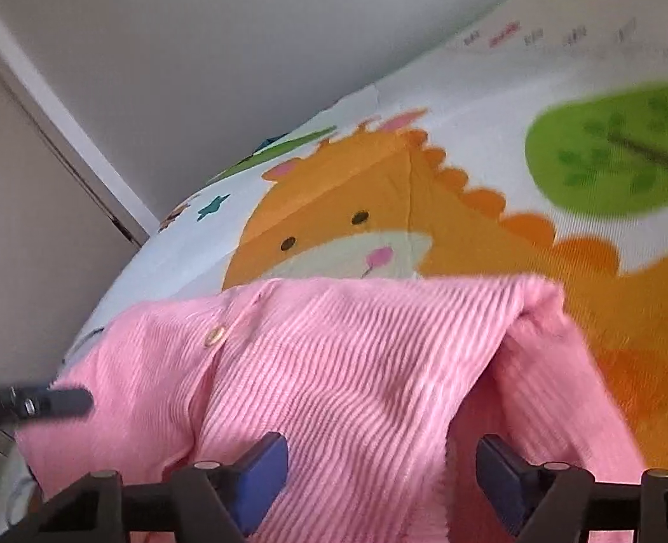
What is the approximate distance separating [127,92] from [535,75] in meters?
1.138

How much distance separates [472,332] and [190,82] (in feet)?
3.758

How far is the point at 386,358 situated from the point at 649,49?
0.332 m

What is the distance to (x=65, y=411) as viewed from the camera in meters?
0.242

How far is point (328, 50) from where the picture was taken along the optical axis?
3.125ft

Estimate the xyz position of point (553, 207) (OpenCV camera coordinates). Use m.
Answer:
(0.122, -0.039, 0.245)

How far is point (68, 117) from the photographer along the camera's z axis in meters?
1.291

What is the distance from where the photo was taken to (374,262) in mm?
295

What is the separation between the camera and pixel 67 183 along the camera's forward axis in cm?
138.4

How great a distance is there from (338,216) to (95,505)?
0.301 meters

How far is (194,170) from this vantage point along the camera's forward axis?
52.20 inches

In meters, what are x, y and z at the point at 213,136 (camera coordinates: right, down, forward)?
(-0.326, -0.367, 1.216)

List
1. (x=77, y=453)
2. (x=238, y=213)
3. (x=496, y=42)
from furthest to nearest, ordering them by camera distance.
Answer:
(x=496, y=42) → (x=238, y=213) → (x=77, y=453)

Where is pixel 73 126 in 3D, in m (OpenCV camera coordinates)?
(-0.839, -0.483, 1.310)

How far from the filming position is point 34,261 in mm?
1266

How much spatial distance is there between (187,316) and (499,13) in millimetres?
711

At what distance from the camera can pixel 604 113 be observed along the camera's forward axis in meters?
0.279

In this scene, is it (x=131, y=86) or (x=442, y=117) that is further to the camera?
(x=131, y=86)

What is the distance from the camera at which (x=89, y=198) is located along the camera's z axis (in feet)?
4.771

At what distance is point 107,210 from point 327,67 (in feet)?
3.101

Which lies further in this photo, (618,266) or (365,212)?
(365,212)

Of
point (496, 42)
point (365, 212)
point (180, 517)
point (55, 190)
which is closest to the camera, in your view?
point (180, 517)

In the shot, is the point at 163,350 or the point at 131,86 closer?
the point at 163,350
